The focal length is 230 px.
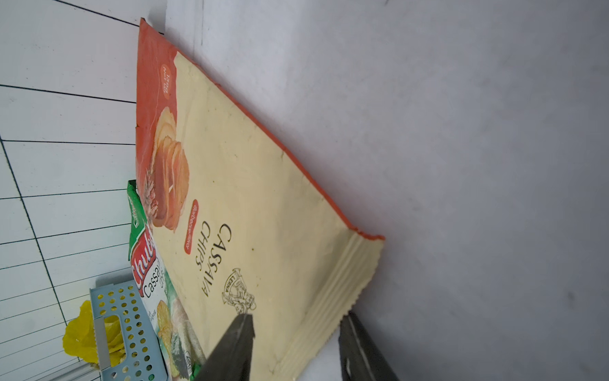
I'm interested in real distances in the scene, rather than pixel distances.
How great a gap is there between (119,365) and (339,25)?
0.53 metres

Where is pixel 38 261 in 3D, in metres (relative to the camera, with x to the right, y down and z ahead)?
(-0.403, 0.100, 0.329)

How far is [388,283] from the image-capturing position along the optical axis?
0.270 ft

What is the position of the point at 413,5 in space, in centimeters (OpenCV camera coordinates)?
(3.2, -5.1, 7.1)

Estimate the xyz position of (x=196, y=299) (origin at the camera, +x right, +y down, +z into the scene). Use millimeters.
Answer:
(-84, 79, 174)

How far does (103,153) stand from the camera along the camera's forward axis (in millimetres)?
285

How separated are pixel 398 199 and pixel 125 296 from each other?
1.811 ft

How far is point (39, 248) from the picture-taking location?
31.8cm

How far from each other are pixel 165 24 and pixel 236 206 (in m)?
0.21

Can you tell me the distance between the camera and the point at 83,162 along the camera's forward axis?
0.28m

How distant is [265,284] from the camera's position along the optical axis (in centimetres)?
11.2

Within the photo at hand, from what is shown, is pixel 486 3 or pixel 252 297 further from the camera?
pixel 252 297

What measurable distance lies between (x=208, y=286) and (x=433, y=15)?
0.17 metres

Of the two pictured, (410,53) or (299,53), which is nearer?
(410,53)

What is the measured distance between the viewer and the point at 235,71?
0.14 meters

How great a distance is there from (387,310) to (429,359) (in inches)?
0.67

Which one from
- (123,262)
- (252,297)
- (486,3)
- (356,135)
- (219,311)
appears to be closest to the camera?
(486,3)

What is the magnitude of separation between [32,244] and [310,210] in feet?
1.48

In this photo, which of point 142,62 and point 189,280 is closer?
point 189,280

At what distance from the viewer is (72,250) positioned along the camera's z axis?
13.83 inches

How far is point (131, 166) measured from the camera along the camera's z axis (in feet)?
1.04

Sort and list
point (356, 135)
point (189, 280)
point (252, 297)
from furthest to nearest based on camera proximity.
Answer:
1. point (189, 280)
2. point (252, 297)
3. point (356, 135)

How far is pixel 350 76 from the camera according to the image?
87mm
